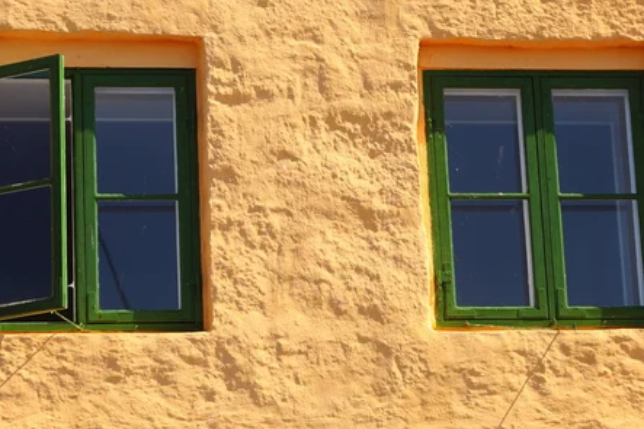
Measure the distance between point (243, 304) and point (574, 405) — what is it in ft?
5.07

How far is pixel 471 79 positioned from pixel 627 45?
2.51 feet

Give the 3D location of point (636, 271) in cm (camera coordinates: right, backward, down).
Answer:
(147, -1429, 26)

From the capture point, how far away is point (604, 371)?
45.1 ft

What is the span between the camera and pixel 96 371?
43.7 ft

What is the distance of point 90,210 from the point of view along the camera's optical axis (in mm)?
13787

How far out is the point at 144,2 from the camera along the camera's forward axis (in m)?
13.9

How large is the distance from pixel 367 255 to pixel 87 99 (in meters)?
1.47

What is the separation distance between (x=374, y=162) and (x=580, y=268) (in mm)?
1148

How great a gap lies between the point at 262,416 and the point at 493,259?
1481mm

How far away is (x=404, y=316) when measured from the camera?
1366 centimetres

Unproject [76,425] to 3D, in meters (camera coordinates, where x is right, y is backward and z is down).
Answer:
(-1.06, -13.22, 0.91)

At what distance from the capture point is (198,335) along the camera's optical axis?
13468 mm

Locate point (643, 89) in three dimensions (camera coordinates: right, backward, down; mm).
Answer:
(1518, -14456, -591)

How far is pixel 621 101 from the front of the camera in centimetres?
1455

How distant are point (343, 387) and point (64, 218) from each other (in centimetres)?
145

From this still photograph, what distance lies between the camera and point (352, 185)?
13.8m

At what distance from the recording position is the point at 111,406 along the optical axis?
13284 millimetres
